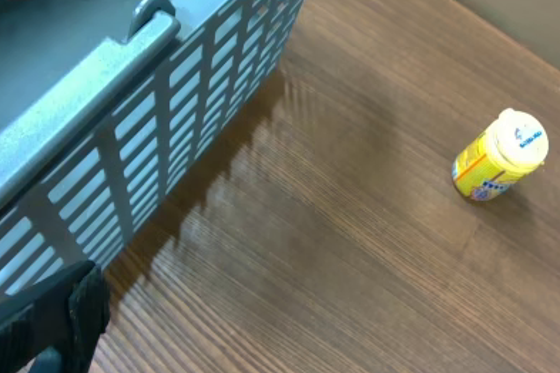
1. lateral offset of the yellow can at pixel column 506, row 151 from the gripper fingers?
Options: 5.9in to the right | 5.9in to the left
5.9in to the right
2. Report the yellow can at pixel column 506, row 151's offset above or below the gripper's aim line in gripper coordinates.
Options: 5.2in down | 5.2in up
5.2in down
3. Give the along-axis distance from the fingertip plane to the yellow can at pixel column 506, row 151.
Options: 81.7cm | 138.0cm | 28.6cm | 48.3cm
28.6cm
